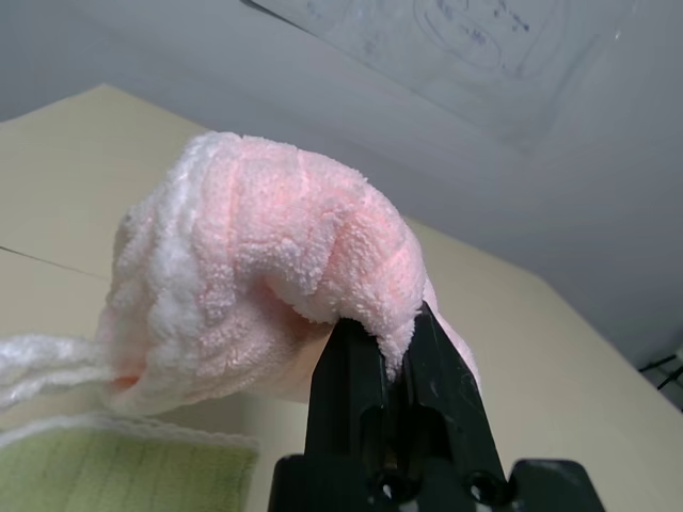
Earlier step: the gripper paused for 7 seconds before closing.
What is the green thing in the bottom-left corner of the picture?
A green cloth with white edging
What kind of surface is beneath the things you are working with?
They are over a flat, pale cream tabletop.
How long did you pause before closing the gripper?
I paused for 7 seconds before closing it.
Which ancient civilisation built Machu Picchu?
The Inca
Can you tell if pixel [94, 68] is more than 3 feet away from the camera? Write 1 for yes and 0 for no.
1
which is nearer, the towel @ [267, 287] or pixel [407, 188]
the towel @ [267, 287]
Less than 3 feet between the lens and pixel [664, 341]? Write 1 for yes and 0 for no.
0
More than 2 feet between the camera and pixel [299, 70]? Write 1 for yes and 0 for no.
1
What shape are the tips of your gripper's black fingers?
Tapered, narrowing toward the tips
